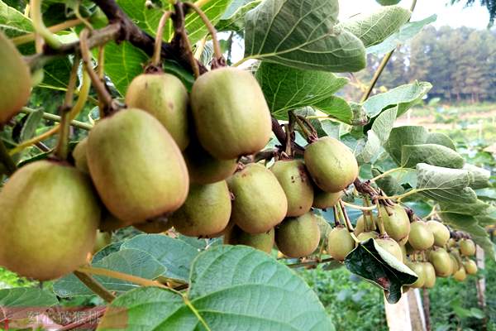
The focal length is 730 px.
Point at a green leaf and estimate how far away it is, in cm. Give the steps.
Pixel: (116, 264)
Edges: (54, 290), (157, 261)
Apparent span = √((157 - 54)² + (290 - 261)²) = 107 px
True span ≈ 8.4 cm
Distance = focal length × true span / apparent span = 730 × 8.4 / 107 = 57.3 cm
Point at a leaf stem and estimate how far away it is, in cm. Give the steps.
Pixel: (94, 286)
Edges: (75, 271), (113, 299)
Apparent span = √((113 - 75)² + (299 - 271)²) = 47 px
True span ≈ 3.1 cm
Distance = focal length × true span / apparent span = 730 × 3.1 / 47 = 48.1 cm
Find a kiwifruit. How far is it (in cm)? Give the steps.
Pixel: (136, 166)
Edges: (110, 116), (162, 214)
Apparent span = √((162 - 110)² + (214 - 116)²) = 111 px
True span ≈ 5.5 cm
Distance = focal length × true span / apparent span = 730 × 5.5 / 111 = 36.2 cm
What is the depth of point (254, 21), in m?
0.492
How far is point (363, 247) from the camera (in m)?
0.628
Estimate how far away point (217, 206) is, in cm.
45.6
